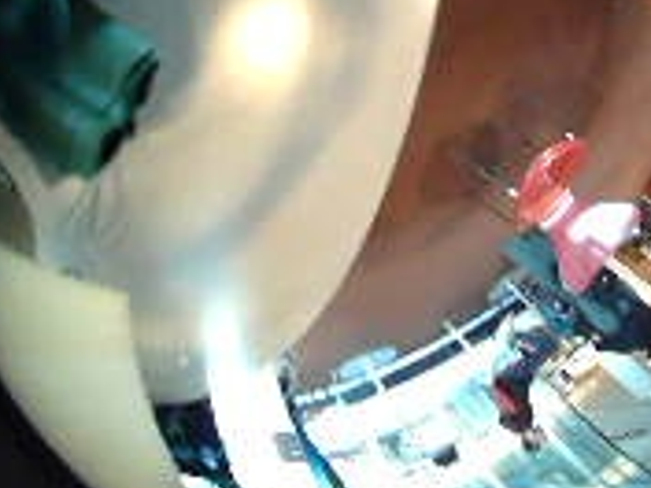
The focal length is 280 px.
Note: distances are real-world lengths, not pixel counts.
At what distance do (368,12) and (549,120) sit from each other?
1765 millimetres

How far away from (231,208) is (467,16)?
3.479 feet

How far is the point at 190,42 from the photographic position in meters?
0.077

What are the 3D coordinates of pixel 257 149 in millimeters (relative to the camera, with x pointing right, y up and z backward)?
(-29, 36, -113)

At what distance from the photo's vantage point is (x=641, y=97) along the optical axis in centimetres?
130.3

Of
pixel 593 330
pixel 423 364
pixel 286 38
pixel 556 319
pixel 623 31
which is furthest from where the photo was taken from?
pixel 423 364

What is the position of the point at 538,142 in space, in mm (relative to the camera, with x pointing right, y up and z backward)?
(1263, 513, -1273)

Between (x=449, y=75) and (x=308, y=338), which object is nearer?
(x=449, y=75)

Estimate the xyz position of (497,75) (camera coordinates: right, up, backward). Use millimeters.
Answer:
(720, 676, -871)

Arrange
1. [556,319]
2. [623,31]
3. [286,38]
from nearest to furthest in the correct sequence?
[286,38], [623,31], [556,319]

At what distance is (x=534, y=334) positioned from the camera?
241.9cm

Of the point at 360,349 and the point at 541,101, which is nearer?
the point at 541,101

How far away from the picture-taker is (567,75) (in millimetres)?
938

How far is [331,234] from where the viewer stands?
0.162 m

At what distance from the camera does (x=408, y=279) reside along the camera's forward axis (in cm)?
189.0

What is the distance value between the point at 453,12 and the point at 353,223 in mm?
977

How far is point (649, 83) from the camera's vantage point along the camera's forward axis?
1.186m

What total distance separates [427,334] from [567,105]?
8.352 ft

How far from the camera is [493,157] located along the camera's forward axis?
1.249 m

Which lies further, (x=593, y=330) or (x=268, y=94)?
(x=593, y=330)

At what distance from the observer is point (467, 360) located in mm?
2985

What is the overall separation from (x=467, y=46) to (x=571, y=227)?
0.909 metres

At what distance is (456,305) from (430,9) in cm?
286.5
